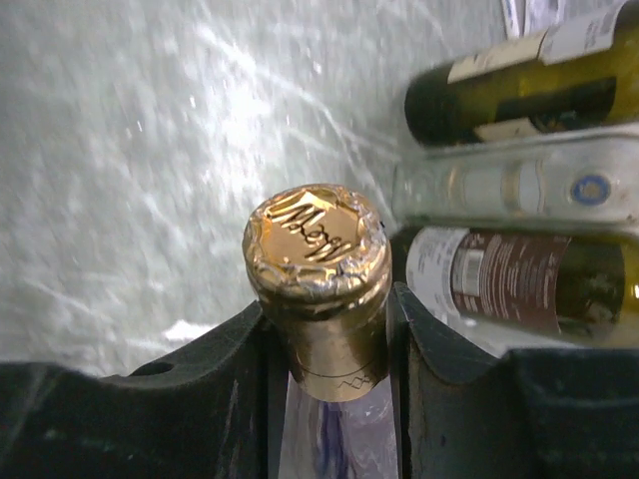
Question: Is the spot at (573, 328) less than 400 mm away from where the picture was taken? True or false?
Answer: True.

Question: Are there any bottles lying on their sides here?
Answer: Yes, several bottles are lying side by side on the right.

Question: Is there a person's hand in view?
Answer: No, there is no hand in view, only the black gripper.

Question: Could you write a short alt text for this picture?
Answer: A black gripper closes around a gold foil-covered top above a scuffed grey surface, with bottles lying to the right.

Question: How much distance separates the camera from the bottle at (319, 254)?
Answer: 95 mm.

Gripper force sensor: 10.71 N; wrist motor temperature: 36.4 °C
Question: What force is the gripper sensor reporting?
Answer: 10.71 N

